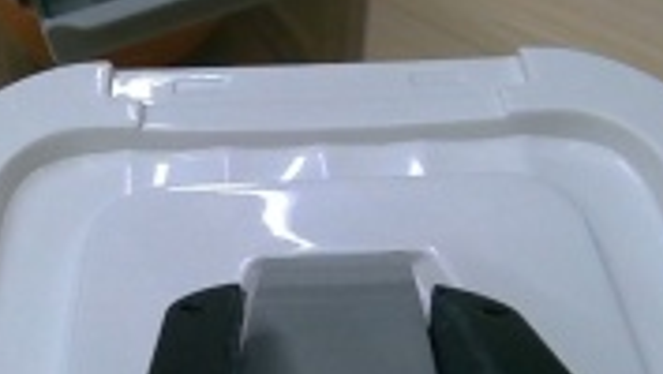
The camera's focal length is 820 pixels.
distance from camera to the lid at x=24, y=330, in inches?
That's 5.2 inches.
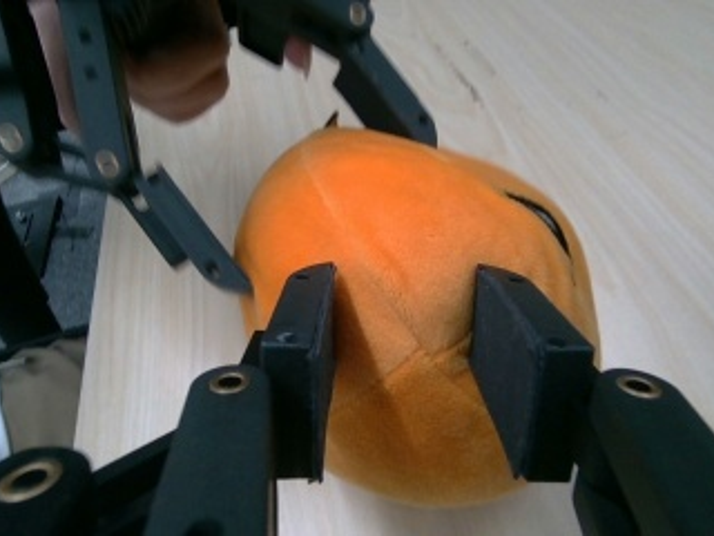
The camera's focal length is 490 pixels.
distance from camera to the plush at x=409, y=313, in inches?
That's 3.7 inches.
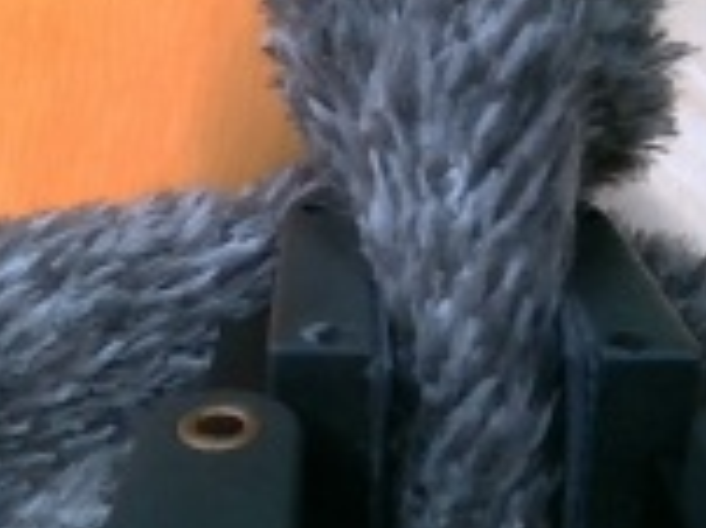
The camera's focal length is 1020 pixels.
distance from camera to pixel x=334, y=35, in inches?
That's 3.3 inches.
